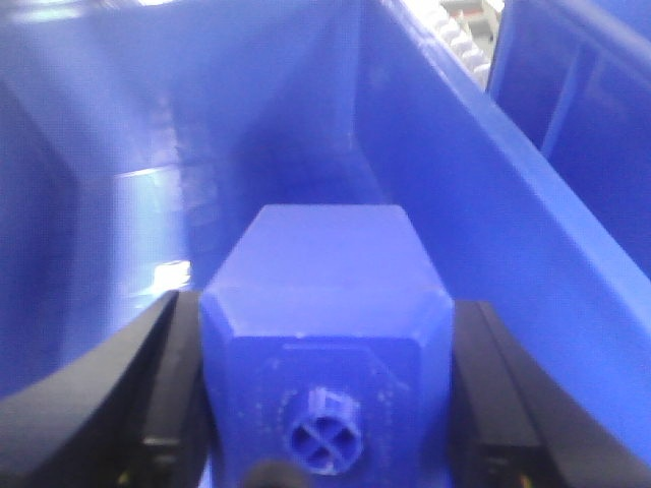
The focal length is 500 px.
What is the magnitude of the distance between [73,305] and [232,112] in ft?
0.73

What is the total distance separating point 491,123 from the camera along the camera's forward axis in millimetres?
290

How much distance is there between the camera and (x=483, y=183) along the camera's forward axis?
296mm

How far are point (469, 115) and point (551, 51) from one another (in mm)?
170

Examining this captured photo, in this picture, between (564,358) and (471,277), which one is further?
(471,277)

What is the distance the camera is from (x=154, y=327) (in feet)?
0.32

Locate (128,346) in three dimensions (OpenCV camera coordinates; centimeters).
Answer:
(-3.2, 2.2, 8.8)

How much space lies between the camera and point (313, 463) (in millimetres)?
81

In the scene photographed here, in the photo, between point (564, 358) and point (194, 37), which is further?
point (194, 37)

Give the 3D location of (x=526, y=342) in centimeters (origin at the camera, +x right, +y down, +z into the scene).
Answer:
(12.0, 6.7, 28.3)

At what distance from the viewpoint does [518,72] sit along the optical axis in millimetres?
469

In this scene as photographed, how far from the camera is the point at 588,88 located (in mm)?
383

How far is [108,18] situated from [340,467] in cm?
41.6

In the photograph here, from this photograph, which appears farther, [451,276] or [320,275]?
[451,276]

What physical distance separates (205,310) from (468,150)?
0.26 meters

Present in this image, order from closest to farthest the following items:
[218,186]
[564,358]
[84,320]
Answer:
[564,358]
[84,320]
[218,186]

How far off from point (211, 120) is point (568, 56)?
0.31 metres

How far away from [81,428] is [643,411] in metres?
0.23

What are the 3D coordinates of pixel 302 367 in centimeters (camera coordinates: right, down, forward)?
(-0.1, 2.2, 7.7)

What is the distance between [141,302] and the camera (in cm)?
40.7

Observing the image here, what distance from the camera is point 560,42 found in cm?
39.8

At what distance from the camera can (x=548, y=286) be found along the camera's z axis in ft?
0.83

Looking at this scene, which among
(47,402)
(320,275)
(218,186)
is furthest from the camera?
(218,186)
